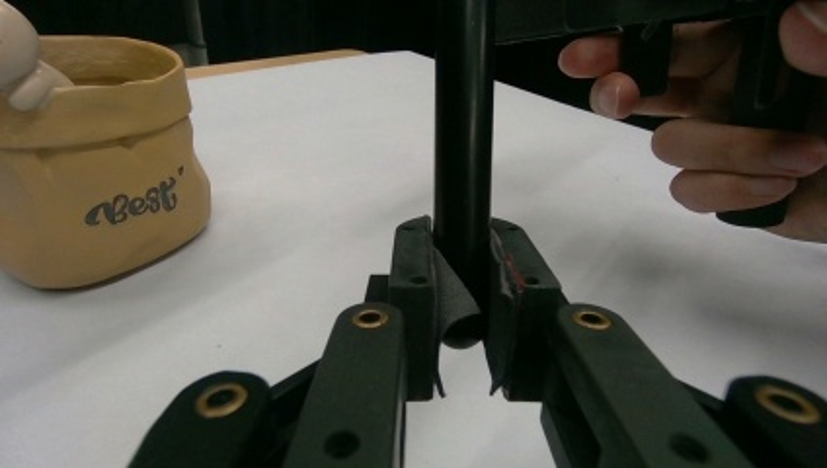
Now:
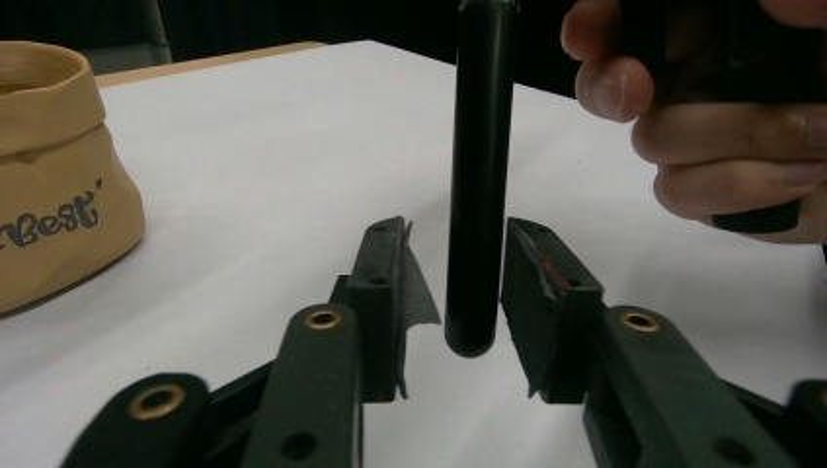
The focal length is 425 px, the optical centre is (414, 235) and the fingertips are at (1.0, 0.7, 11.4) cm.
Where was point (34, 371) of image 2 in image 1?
[117, 339]
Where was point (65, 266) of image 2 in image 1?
[145, 245]
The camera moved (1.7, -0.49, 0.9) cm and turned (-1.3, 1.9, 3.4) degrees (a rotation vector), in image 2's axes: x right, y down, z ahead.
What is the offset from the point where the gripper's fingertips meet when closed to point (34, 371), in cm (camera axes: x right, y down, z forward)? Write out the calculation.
In image 1: (117, 339)
Lens distortion: small
With the camera's turn undone = (117, 339) rotated by (1.3, -1.9, -3.4) degrees = (104, 349)
Disparity in x = 104 - 34 = 70 px
Pixels from centre = 104 - 414 = -310 px
Depth = (focal length × move right - pixels from centre × move ahead) / disparity = (425 × 1.7 - (-310) × 0.9) / 70 = (722.5 - (-279)) / 70 = 1001.5 / 70 = 14.3 cm
Right of the camera = (x - centre x) × depth / focal length = (34 - 414) × 14.3 / 425 = -12.8 cm
Down from the camera = (y - centre y) × depth / focal length = (371 - 235) × 14.3 / 425 = 4.6 cm
Offset = (right, down, depth) - fingertips = (-12.8, 4.6, 14.3) - (1.0, 0.7, 11.4) = (-13.8, 3.9, 2.9) cm
Between the fingers? no
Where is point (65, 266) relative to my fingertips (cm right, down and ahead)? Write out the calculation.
In image 1: (145, 245)
Lens distortion: small
With the camera's turn undone = (145, 245) rotated by (1.3, -1.9, -3.4) degrees = (126, 252)
Disparity in x = 126 - 65 = 61 px
Pixels from centre = 126 - 414 = -288 px
Depth = (focal length × move right - pixels from centre × move ahead) / disparity = (425 × 1.7 - (-288) × 0.9) / 61 = (722.5 - (-259.2)) / 61 = 981.7 / 61 = 16.1 cm
Right of the camera ≈ -13.4 cm
Down from the camera ≈ 1.2 cm
Offset = (right, down, depth) - fingertips = (-13.4, 1.2, 16.1) - (1.0, 0.7, 11.4) = (-14.4, 0.5, 4.7) cm
Between the fingers? no
